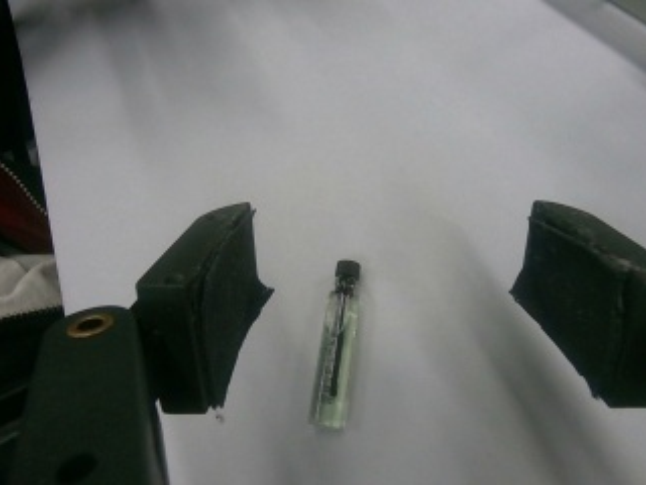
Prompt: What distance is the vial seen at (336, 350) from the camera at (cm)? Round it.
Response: 13 centimetres

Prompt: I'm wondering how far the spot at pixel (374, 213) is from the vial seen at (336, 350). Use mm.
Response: 51 millimetres

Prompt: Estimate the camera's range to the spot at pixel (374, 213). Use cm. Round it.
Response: 16 centimetres

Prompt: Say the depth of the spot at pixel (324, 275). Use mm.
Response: 154 millimetres

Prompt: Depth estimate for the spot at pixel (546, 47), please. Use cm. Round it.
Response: 16 centimetres

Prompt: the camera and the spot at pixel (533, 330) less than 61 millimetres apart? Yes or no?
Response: no

